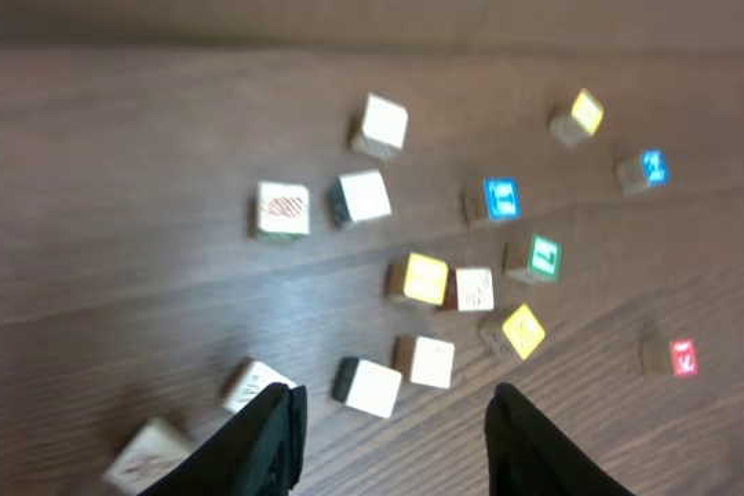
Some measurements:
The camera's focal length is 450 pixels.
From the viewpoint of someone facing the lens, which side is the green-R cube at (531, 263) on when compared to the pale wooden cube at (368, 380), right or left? left
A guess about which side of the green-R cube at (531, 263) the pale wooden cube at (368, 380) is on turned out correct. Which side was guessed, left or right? left
